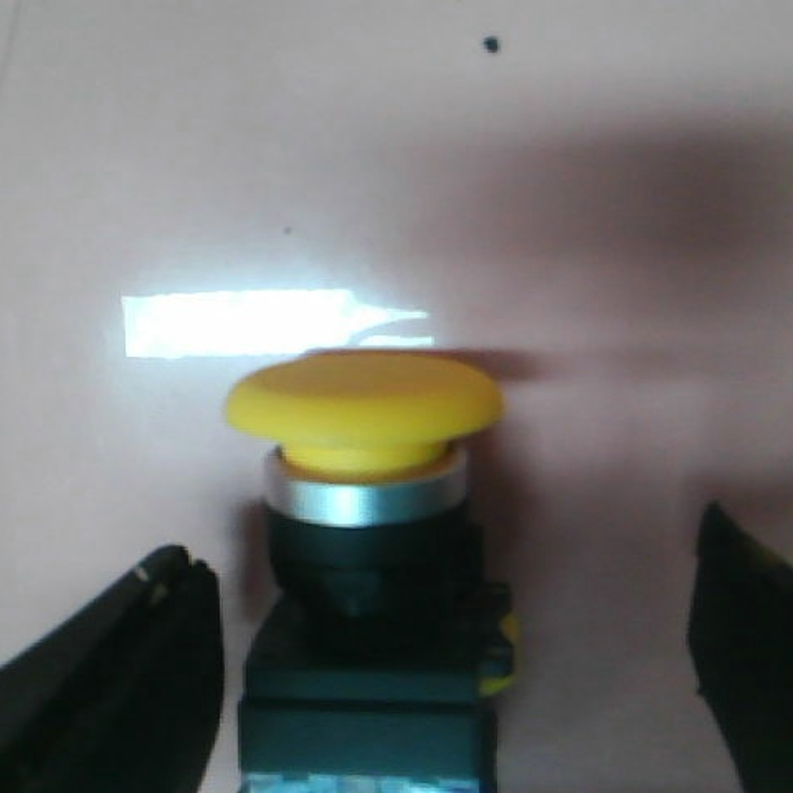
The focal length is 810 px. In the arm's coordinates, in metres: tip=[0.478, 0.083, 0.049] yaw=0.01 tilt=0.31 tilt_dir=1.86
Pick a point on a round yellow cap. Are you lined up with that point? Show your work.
Round yellow cap: pixel (357, 413)
Spot straight below the gripper: (455, 600)
Gap right in the image ≈ -0.011 m
Gap up in the image ≈ 0.028 m
Image right, in the arm's axes = (cos(yaw), sin(yaw)) = (cos(0.01), sin(0.01)) = (1.000, 0.010)
Image up, in the arm's axes = (-sin(yaw), cos(yaw)) = (-0.010, 1.000)
Move = gap right · image right + gap up · image up = -0.011 · (1.000, 0.010) + 0.028 · (-0.010, 1.000) = (-0.011, 0.028) m
Target = tip + move = (0.478, 0.083) + (-0.011, 0.028) = (0.467, 0.111) m
Length of the move = √((-0.011)² + 0.028²) = 0.030 m
Lined up (within 0.02 m)? 0.030 ≥ 0.02, so no
